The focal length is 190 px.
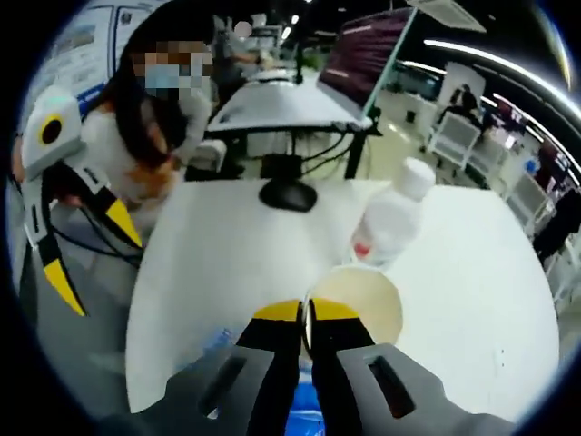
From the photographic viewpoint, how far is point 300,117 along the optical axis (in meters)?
0.268

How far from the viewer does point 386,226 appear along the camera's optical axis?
15.6 centimetres

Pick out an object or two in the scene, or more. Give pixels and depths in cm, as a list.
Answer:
- bottle (393, 218): 15.1 cm
- table (204, 236): 27.0 cm
- cup (373, 303): 11.3 cm
- black mouse (288, 196): 31.9 cm

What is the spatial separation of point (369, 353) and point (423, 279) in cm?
27.0

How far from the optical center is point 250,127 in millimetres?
257

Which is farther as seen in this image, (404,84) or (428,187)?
(404,84)

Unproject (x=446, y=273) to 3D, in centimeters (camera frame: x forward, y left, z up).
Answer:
(25.4, -25.8, -10.8)

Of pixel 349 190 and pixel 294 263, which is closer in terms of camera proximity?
pixel 294 263

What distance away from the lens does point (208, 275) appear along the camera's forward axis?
0.743ft

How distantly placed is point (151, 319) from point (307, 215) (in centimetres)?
29.1

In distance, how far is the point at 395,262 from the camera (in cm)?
26.8

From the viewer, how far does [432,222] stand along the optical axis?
1.116 ft

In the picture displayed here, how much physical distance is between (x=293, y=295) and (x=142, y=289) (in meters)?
0.217

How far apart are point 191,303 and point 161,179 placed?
18.28 inches

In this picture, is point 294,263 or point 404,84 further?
point 404,84

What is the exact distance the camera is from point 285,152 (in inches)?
68.30

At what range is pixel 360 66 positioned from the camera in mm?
263

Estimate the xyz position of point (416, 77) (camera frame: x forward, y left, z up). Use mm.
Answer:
(2782, -2490, 2877)
